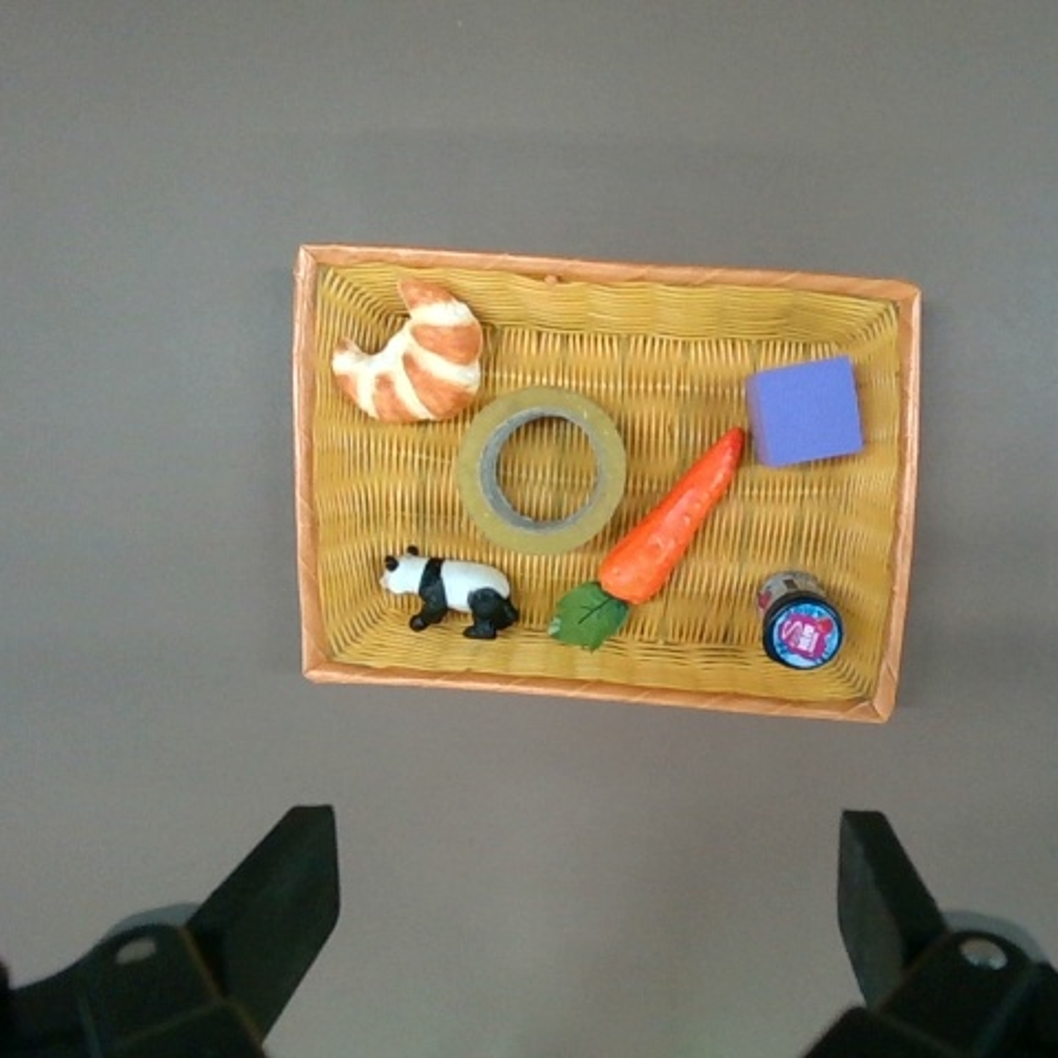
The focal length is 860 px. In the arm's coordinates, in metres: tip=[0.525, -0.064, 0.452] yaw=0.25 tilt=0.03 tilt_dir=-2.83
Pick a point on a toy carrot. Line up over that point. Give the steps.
Toy carrot: at (638, 567)
Going straight down, the gripper lands at: (644, 575)
Offset right in the image: about -0.005 m
Offset up in the image: about 0.005 m
Image right, in the arm's axes = (cos(yaw), sin(yaw)) = (cos(0.25), sin(0.25)) = (0.969, 0.247)
Image up, in the arm's axes = (-sin(yaw), cos(yaw)) = (-0.247, 0.969)
Move = offset right * image right + offset up * image up = -0.005 * (0.969, 0.247) + 0.005 * (-0.247, 0.969) = (-0.006, 0.004) m
Target = tip + move = (0.525, -0.064) + (-0.006, 0.004) = (0.519, -0.060) m
Length of the move = sqrt((-0.006)^2 + 0.004^2) = 0.007 m
Lined up already (within 0.02 m)? 0.007 < 0.02, so yes
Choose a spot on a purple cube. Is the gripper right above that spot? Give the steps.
Purple cube: at (803, 406)
Going straight down, the gripper lands at: (644, 575)
Offset right in the image: about 0.102 m
Offset up in the image: about 0.109 m
Image right, in the arm's axes = (cos(yaw), sin(yaw)) = (cos(0.25), sin(0.25)) = (0.969, 0.247)
Image up, in the arm's axes = (-sin(yaw), cos(yaw)) = (-0.247, 0.969)
Move = offset right * image right + offset up * image up = 0.102 * (0.969, 0.247) + 0.109 * (-0.247, 0.969) = (0.072, 0.131) m
Target = tip + move = (0.525, -0.064) + (0.072, 0.131) = (0.597, 0.067) m
Length of the move = sqrt(0.072^2 + 0.131^2) = 0.149 m
Lined up (within 0.02 m)? 0.149 >= 0.02, so no
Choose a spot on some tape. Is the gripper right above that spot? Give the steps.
Tape: at (510, 413)
Going straight down, the gripper lands at: (644, 575)
Offset right in the image: about -0.086 m
Offset up in the image: about 0.110 m
Image right, in the arm's axes = (cos(yaw), sin(yaw)) = (cos(0.25), sin(0.25)) = (0.969, 0.247)
Image up, in the arm's axes = (-sin(yaw), cos(yaw)) = (-0.247, 0.969)
Move = offset right * image right + offset up * image up = -0.086 * (0.969, 0.247) + 0.110 * (-0.247, 0.969) = (-0.111, 0.085) m
Target = tip + move = (0.525, -0.064) + (-0.111, 0.085) = (0.414, 0.021) m
Length of the move = sqrt((-0.111)^2 + 0.085^2) = 0.140 m
Lined up (within 0.02 m)? 0.140 >= 0.02, so no
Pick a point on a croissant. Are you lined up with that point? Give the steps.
Croissant: at (426, 373)
Going straight down, the gripper lands at: (644, 575)
Offset right in the image: about -0.140 m
Offset up in the image: about 0.137 m
Image right, in the arm's axes = (cos(yaw), sin(yaw)) = (cos(0.25), sin(0.25)) = (0.969, 0.247)
Image up, in the arm's axes = (-sin(yaw), cos(yaw)) = (-0.247, 0.969)
Move = offset right * image right + offset up * image up = -0.140 * (0.969, 0.247) + 0.137 * (-0.247, 0.969) = (-0.169, 0.098) m
Target = tip + move = (0.525, -0.064) + (-0.169, 0.098) = (0.356, 0.034) m
Length of the move = sqrt((-0.169)^2 + 0.098^2) = 0.195 m
Lined up (within 0.02 m)? 0.195 >= 0.02, so no
